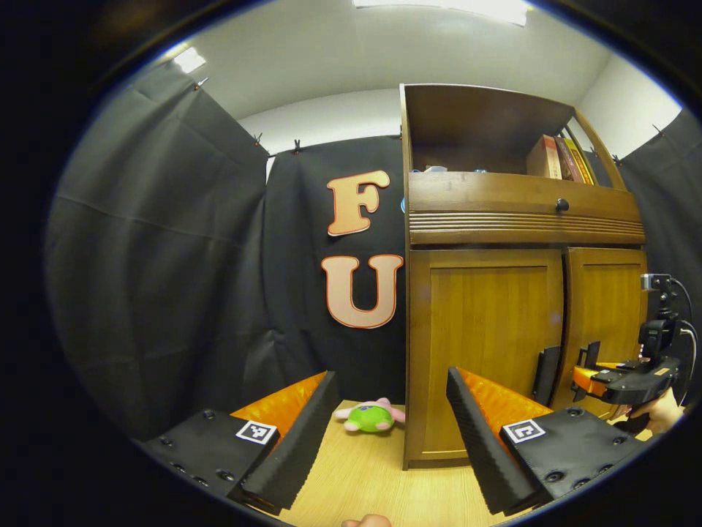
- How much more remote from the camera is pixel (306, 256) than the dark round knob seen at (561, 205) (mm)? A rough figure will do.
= 738
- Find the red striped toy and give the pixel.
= red striped toy not found
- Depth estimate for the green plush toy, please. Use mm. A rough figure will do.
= 570
